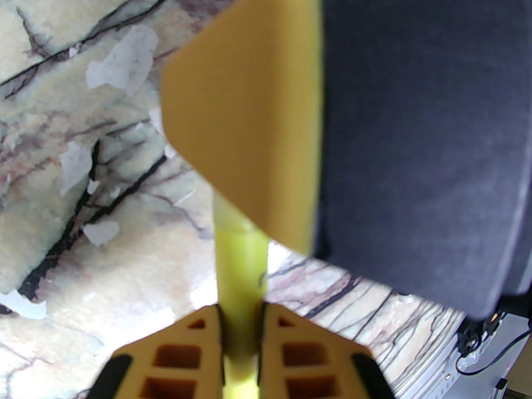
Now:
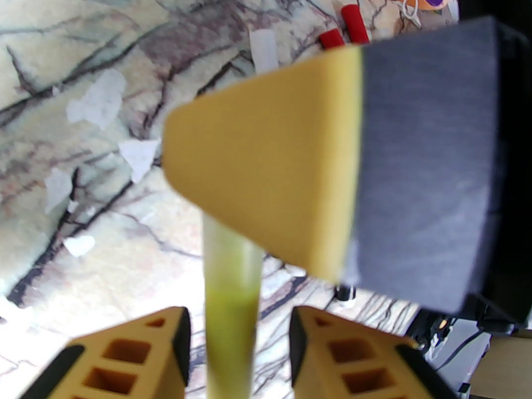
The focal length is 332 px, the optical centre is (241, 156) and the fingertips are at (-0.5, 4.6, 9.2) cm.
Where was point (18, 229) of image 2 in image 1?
[30, 214]
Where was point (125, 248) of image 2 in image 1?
[156, 236]
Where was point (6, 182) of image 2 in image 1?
[15, 160]
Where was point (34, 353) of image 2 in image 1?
[50, 351]
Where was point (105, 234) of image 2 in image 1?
[132, 219]
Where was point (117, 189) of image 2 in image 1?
[147, 165]
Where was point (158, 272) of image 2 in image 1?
[195, 263]
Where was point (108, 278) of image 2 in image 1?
[134, 270]
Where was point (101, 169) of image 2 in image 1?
[128, 142]
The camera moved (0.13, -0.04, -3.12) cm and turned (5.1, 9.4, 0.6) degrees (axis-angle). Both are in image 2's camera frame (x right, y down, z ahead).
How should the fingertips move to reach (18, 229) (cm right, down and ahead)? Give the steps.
In image 1: (30, 214)
Lens distortion: too large to triangulate
Estimated depth ≈ 12.8 cm
Right of the camera ≈ -10.8 cm
Down from the camera ≈ 3.5 cm
From the fingertips = (right, down, depth) - fingertips = (-10.8, 3.5, 12.8) - (-0.5, 4.6, 9.2) = (-10.3, -1.1, 3.6) cm
Is that point where the fingertips would close? no
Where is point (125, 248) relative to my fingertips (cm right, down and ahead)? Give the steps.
In image 1: (156, 236)
Lens distortion: too large to triangulate
Estimated depth ≈ 15.7 cm
Right of the camera ≈ -5.9 cm
Down from the camera ≈ 4.7 cm
From the fingertips = (right, down, depth) - fingertips = (-5.9, 4.7, 15.7) - (-0.5, 4.6, 9.2) = (-5.4, 0.1, 6.5) cm
Is that point where the fingertips would close? no
